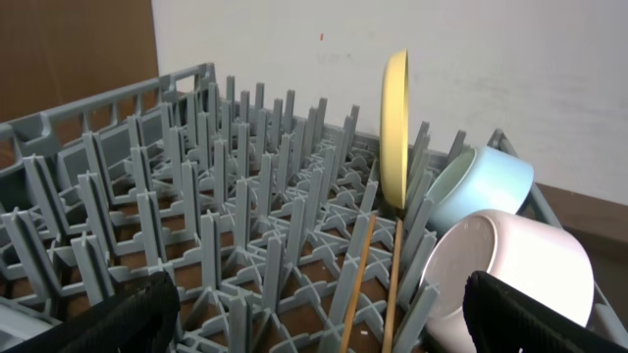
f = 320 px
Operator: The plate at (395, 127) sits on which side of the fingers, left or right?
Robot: Right.
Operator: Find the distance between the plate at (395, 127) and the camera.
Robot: About 29.6 cm.
